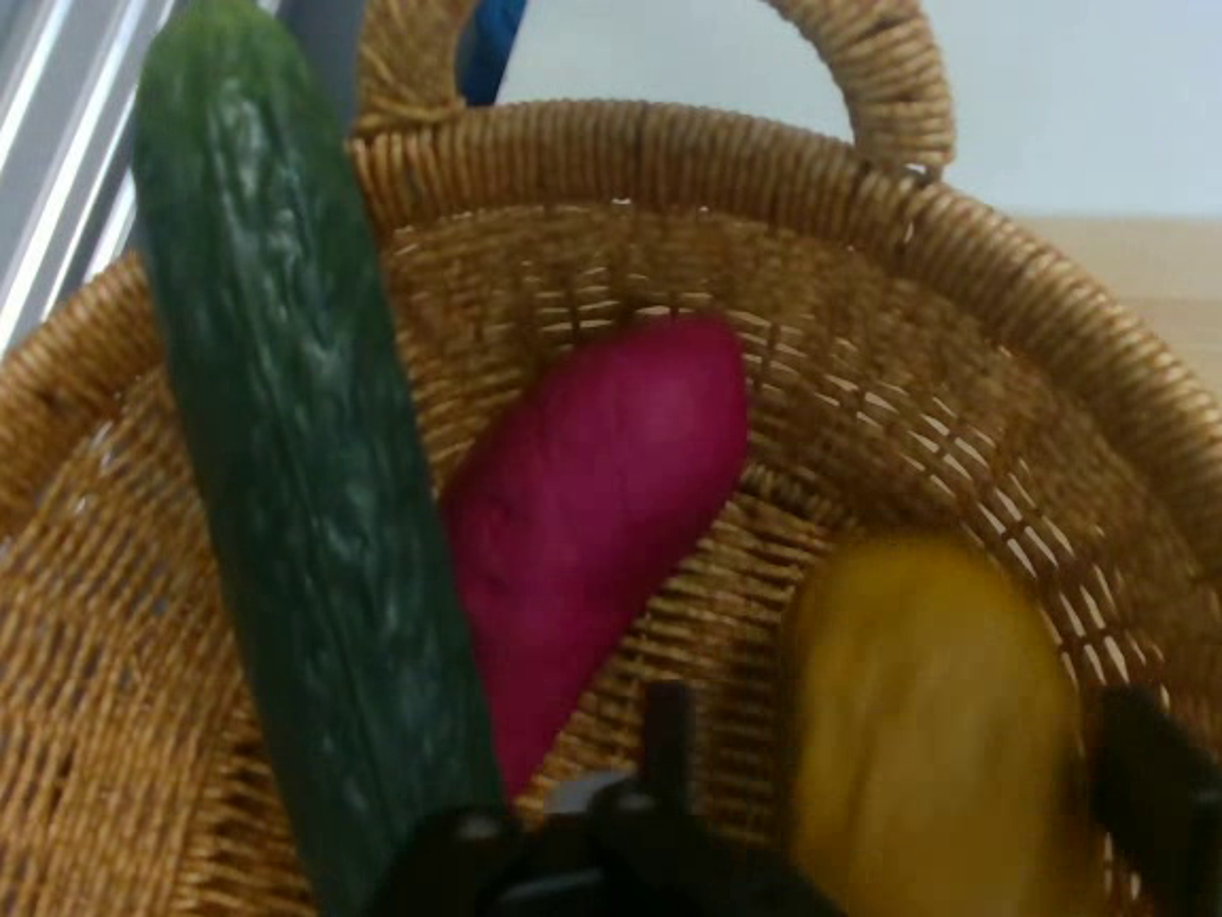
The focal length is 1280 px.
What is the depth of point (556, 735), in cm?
27.0
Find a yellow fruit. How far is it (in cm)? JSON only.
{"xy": [936, 735], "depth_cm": 20.7}
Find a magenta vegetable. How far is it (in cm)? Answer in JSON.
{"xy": [586, 523], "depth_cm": 25.5}
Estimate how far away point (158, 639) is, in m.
0.280
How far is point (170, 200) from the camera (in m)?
0.214
